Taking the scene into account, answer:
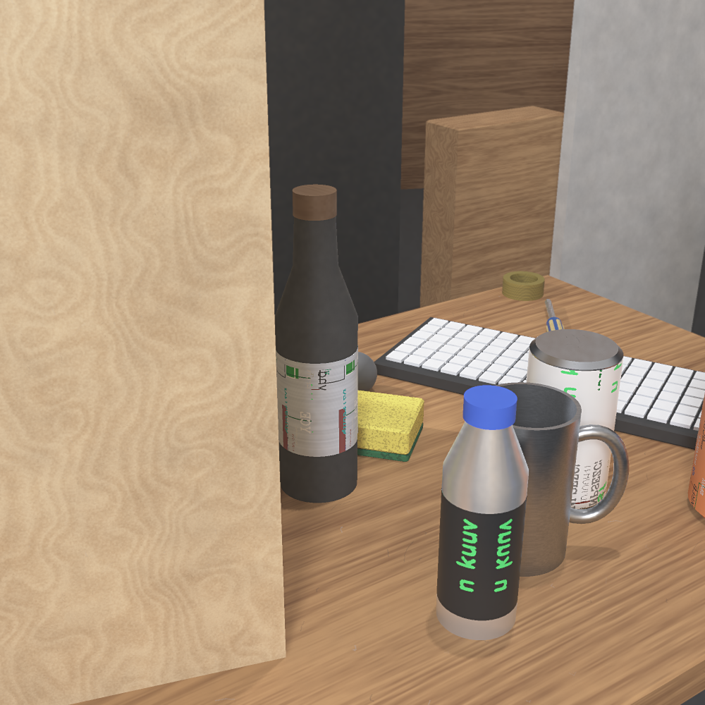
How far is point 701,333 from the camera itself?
2571 millimetres

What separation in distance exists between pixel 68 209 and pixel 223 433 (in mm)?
140

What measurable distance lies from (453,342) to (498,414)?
0.42m

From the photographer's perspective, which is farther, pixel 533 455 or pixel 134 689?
pixel 533 455

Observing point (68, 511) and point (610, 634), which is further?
point (610, 634)

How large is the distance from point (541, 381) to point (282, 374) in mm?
184

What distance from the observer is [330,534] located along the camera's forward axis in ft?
2.27

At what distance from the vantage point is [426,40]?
3680mm

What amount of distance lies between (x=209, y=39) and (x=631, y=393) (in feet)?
1.84

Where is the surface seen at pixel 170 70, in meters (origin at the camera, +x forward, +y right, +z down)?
(0.424, -0.079, -0.123)

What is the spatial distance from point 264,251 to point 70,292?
0.305 ft

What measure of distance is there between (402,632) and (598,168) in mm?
1691

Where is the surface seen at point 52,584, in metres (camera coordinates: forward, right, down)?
(0.508, -0.157, 0.121)

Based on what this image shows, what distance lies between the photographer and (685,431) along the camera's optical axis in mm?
800

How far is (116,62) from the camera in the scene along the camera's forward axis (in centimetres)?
41.6

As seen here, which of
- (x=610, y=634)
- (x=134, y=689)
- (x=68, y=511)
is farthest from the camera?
(x=610, y=634)

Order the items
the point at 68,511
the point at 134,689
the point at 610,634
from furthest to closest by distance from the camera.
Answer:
the point at 610,634 → the point at 134,689 → the point at 68,511

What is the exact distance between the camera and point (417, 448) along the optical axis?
0.80m

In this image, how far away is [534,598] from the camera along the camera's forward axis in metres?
0.63

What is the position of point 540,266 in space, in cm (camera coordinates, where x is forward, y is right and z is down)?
(231.4, 44.8, -20.4)

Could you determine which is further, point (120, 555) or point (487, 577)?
point (487, 577)

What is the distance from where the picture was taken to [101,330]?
46.1 cm

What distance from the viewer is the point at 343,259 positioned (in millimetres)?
1405
